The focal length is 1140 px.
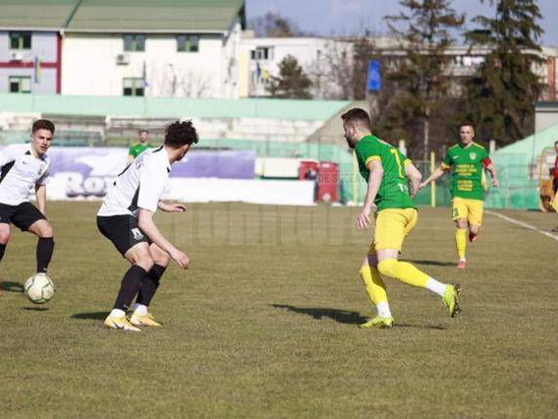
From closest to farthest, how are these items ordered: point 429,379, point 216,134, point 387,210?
point 429,379
point 387,210
point 216,134

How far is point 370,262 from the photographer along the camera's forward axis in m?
10.5

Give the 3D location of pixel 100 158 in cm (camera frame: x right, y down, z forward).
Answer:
(-644, -183, 4109)

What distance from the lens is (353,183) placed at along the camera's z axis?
142ft

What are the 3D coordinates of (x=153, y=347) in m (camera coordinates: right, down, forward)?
(-0.97, 1.07, 8.80)

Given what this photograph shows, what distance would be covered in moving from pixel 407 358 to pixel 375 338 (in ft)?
3.46

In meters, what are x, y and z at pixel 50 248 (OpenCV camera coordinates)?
(-2.49, 0.42, 12.38)

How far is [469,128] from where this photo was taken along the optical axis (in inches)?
677

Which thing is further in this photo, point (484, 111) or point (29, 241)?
point (484, 111)

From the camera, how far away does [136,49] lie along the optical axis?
74025 mm

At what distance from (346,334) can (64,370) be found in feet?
9.43

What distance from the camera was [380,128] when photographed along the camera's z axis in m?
76.0

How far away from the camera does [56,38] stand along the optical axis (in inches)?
2883

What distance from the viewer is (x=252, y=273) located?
15989 mm

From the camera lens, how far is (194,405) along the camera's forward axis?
6.63 metres

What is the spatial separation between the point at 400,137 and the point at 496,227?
43.2 metres

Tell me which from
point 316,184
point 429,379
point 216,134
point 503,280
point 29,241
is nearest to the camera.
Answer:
point 429,379

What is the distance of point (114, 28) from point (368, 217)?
6543cm

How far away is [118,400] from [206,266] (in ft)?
34.8

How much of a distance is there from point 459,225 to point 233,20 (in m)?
57.9

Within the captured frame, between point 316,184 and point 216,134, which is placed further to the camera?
point 216,134

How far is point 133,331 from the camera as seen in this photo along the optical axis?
965 cm

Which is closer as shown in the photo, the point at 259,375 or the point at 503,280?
the point at 259,375
